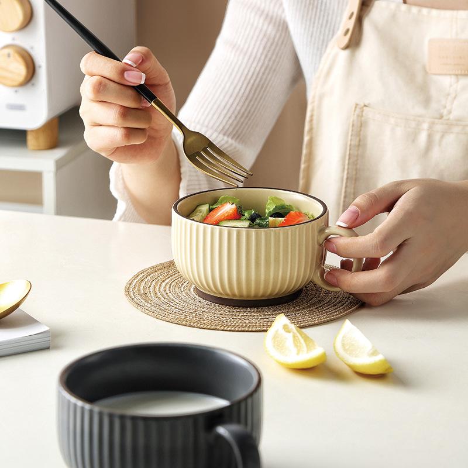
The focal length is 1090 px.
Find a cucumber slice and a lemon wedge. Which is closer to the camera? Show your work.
Cucumber slice: pixel (236, 223), depth ≈ 82.2 cm
Lemon wedge: pixel (292, 346), depth ≈ 73.3 cm
Comparison: 73.3 < 82.2
Closer to the camera: lemon wedge
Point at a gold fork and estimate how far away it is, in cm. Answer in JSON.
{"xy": [205, 151], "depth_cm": 95.2}
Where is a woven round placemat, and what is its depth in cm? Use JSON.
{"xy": [209, 315], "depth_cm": 80.4}
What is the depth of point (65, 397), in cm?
56.0
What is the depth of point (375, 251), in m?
0.805
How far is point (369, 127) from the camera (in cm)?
116.6
